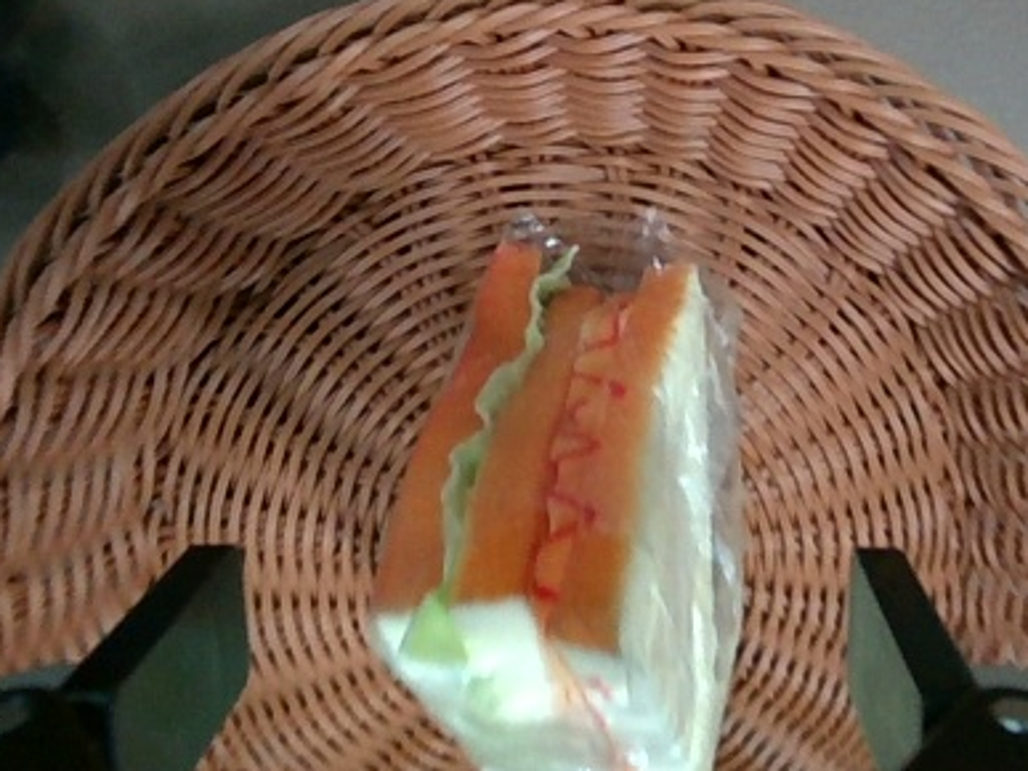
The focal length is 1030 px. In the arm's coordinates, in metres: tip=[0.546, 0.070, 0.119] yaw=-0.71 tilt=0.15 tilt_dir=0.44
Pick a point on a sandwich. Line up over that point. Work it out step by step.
Sandwich: at (567, 551)
Where the gripper would land: (555, 567)
Gap right in the picture ≈ 0.002 m
Gap up in the picture ≈ 0.004 m
Picture right, in the arm's axes = (cos(yaw), sin(yaw)) = (cos(-0.71), sin(-0.71)) = (0.758, -0.652)
Picture up, in the arm's axes = (-sin(yaw), cos(yaw)) = (0.652, 0.758)
Move = gap right × picture right + gap up × picture up = 0.002 × (0.758, -0.652) + 0.004 × (0.652, 0.758) = (0.004, 0.002) m
Target = tip + move = (0.546, 0.070) + (0.004, 0.002) = (0.550, 0.072) m
Distance to move = √(0.004² + 0.002²) = 0.004 m
Lined up before the move (within 0.02 m)? 0.004 < 0.02, so yes
